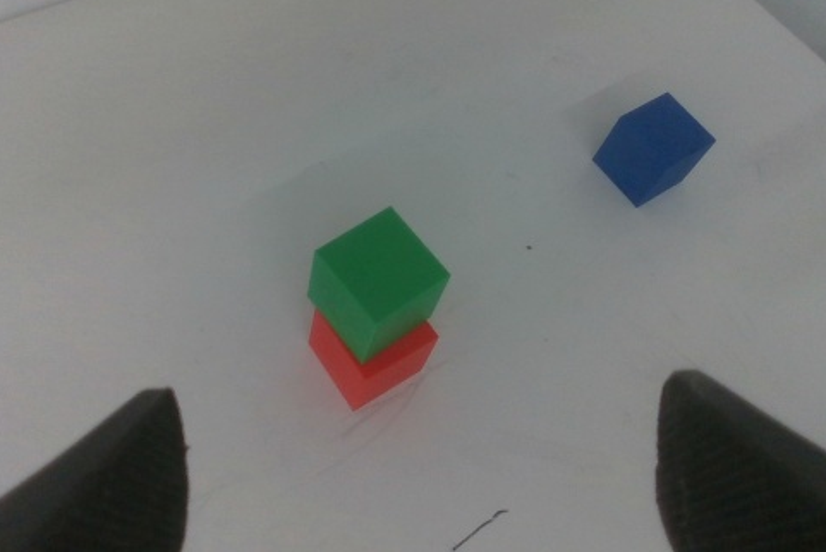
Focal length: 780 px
[request] Determine the physical width of the green cube at pixel <380, 276>.
[reply] ~65 mm
